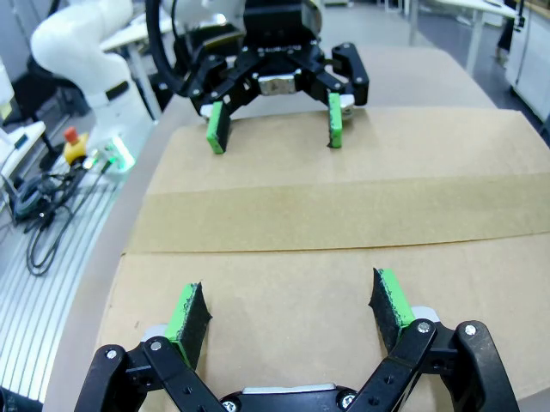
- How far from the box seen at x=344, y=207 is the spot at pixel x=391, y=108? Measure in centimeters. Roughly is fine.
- About 12 cm.
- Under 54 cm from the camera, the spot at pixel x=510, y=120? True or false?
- True.
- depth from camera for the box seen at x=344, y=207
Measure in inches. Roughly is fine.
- Its depth is about 8 in.
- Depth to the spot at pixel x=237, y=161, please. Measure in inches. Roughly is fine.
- It's 9 in away.
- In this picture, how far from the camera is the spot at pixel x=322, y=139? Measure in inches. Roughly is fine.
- Roughly 9 in from the viewpoint.
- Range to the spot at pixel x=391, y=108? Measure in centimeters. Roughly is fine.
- 26 cm from the camera.
